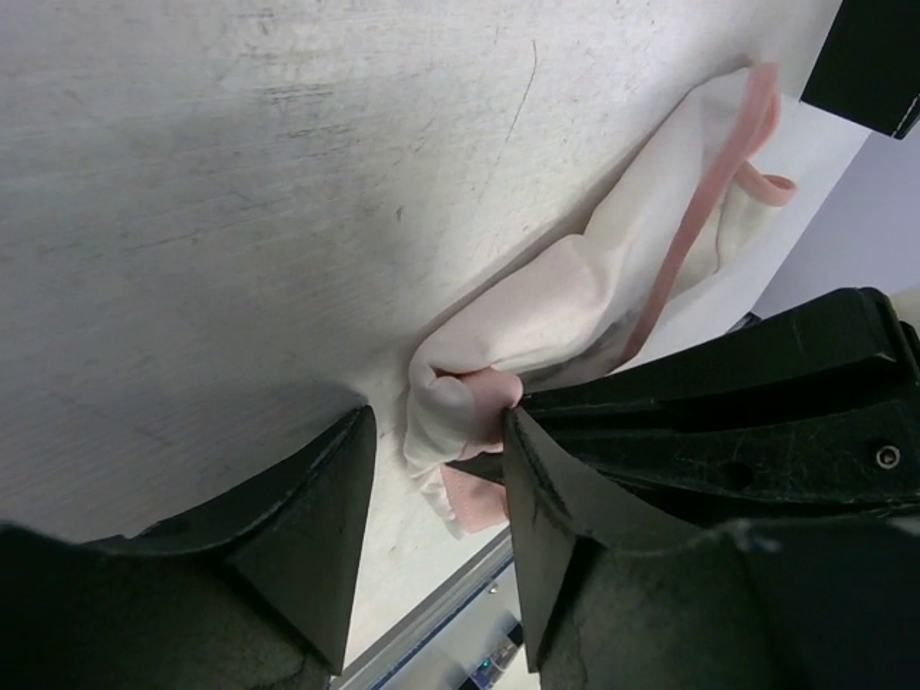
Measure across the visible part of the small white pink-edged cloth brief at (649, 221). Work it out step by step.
Real size ≈ 17.6 cm
Opposite edges: (418, 482), (777, 78)
Size in pixels = sqrt((777 - 418)^2 + (482 - 78)^2) = 540 px
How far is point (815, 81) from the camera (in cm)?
26.5
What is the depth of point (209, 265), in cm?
8.9
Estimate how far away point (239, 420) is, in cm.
11.6
